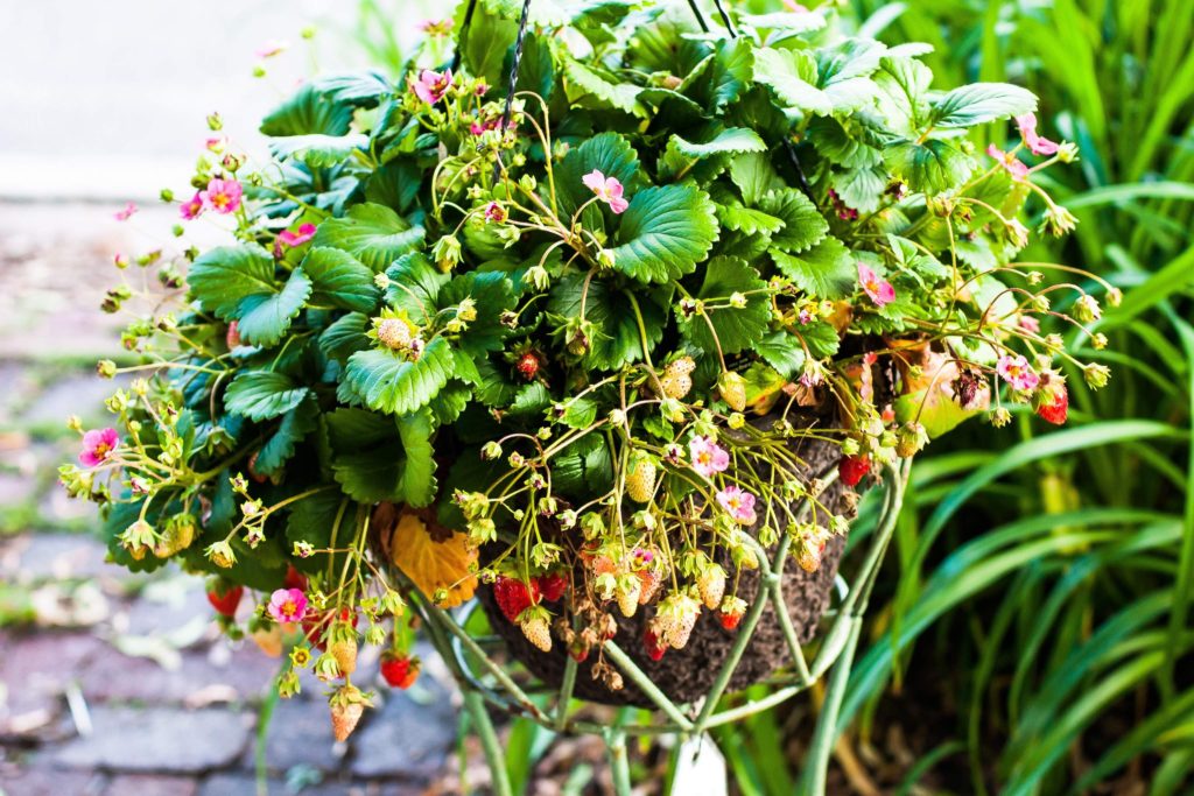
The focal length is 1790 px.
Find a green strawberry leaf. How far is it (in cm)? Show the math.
Location: (606, 319)
Endpoints: (555, 284), (652, 345)
Size in the image = √((652 - 555)² + (345 - 284)²) = 115 px
Real size ≈ 6.6 cm
Distance = focal length × real size / size in the image = 1790 × 6.6 / 115 = 102.7 cm
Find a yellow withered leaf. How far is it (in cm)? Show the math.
Location: (434, 559)
Endpoints: (395, 528), (471, 594)
Size in the image = √((471 - 395)² + (594 - 528)²) = 101 px
Real size ≈ 6.1 cm
Distance = focal length × real size / size in the image = 1790 × 6.1 / 101 = 108.1 cm
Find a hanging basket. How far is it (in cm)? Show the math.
Location: (703, 654)
Endpoints: (466, 697), (868, 597)
Size in the image = √((868 - 466)² + (697 - 597)²) = 414 px
Real size ≈ 27.2 cm
Distance = focal length × real size / size in the image = 1790 × 27.2 / 414 = 117.6 cm
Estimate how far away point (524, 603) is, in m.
1.026
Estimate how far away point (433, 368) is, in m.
0.989
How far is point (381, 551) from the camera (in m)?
1.102
